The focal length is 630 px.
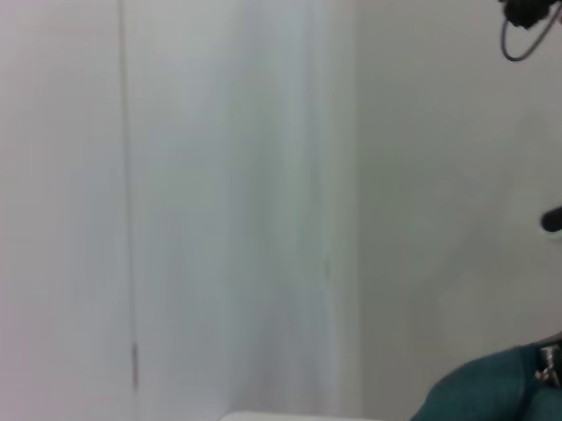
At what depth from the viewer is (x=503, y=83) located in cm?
167.8

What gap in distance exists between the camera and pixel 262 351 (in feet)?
3.249

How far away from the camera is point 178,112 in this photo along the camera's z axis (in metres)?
0.735

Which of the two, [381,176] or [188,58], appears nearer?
[188,58]

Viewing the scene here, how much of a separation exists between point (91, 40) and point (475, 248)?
134.3cm

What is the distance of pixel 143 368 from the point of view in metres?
0.646

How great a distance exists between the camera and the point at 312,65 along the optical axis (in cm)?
130.4

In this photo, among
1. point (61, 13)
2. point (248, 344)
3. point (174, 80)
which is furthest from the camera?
point (248, 344)

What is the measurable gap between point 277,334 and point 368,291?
0.751 m

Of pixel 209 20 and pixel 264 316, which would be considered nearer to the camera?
pixel 209 20

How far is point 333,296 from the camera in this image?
1.461 m

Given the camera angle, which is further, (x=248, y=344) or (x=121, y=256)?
(x=248, y=344)

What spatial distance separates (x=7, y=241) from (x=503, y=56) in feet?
4.943

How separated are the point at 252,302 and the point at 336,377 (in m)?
0.605

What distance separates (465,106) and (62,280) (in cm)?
139.5

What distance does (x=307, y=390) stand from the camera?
1.238 metres

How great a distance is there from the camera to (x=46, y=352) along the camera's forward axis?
0.506 metres

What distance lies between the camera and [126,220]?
2.045 ft

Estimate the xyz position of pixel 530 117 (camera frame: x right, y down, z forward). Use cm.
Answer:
(64.7, -24.2, 166.3)

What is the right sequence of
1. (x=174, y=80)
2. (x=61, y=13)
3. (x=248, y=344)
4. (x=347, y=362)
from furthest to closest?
(x=347, y=362) > (x=248, y=344) > (x=174, y=80) > (x=61, y=13)

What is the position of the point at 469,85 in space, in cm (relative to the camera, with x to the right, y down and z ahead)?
(50.0, -33.3, 169.9)

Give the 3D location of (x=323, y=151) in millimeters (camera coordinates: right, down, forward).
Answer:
(93, -130, 1389)

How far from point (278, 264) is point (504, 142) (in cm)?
88.7
